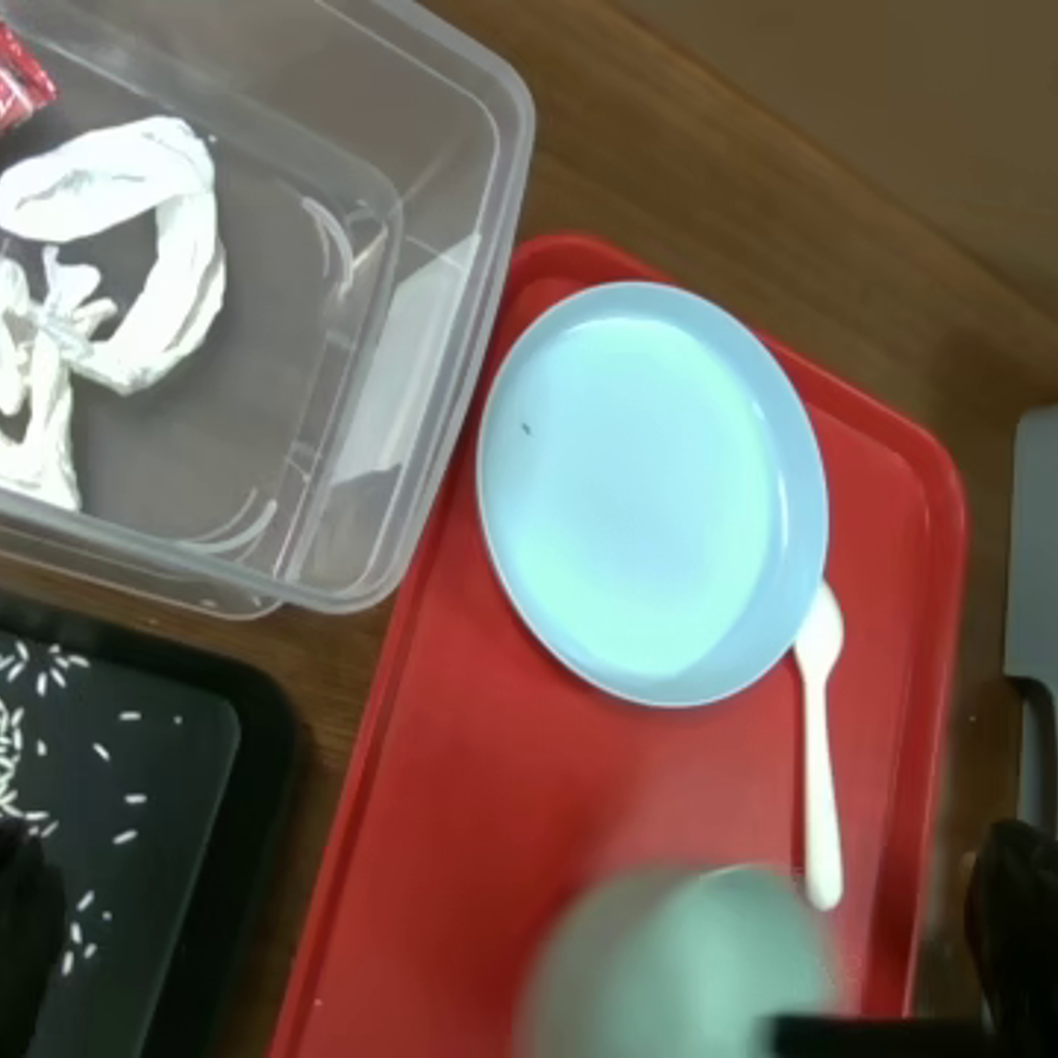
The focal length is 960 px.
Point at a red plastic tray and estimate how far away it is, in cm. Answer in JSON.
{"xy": [533, 783], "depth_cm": 38.3}
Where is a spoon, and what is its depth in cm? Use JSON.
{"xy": [821, 633], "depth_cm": 45.9}
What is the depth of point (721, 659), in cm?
42.8
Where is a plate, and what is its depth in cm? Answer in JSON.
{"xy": [650, 471], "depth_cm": 42.8}
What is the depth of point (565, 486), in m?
0.406
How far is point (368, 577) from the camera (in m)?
0.264
